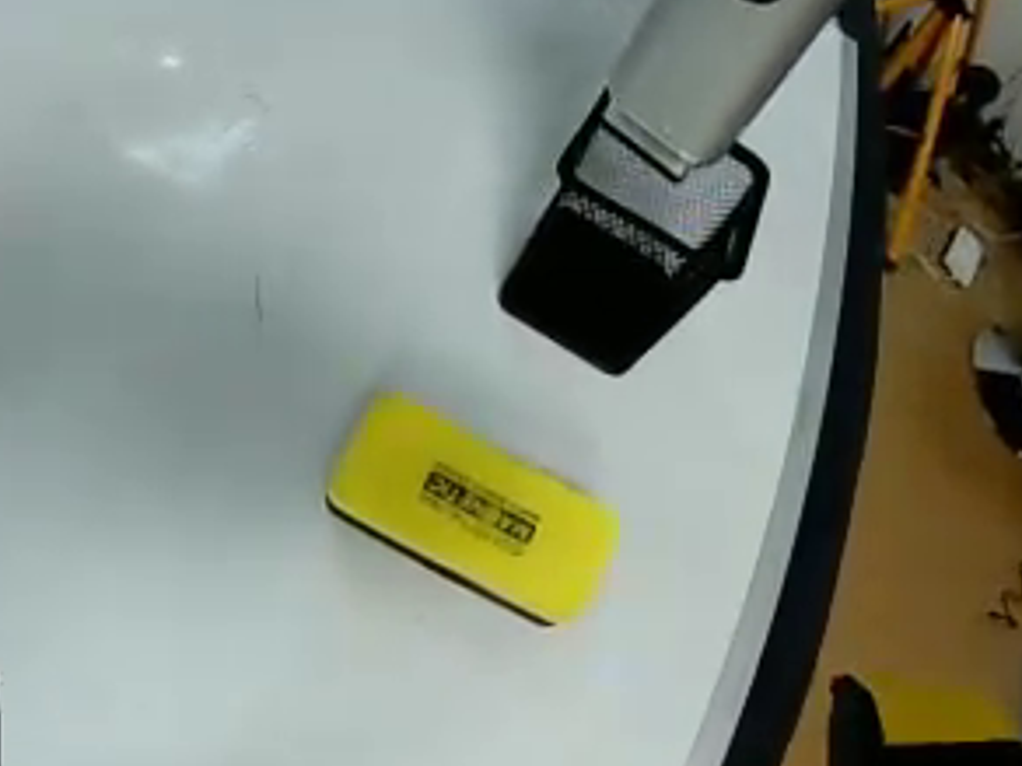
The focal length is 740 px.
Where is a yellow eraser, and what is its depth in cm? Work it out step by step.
Pixel: (439, 491)
Endpoints: (348, 442), (596, 579)
Apparent span = √((596 − 348)² + (579 − 442)²) = 283 px
Real span ≈ 10.9 cm
Distance from the camera = focal length × real span ÷ apparent span = 740 × 10.9 ÷ 283 = 28.5 cm
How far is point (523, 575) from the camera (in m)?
0.266
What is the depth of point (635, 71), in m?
0.222
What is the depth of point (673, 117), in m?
0.220
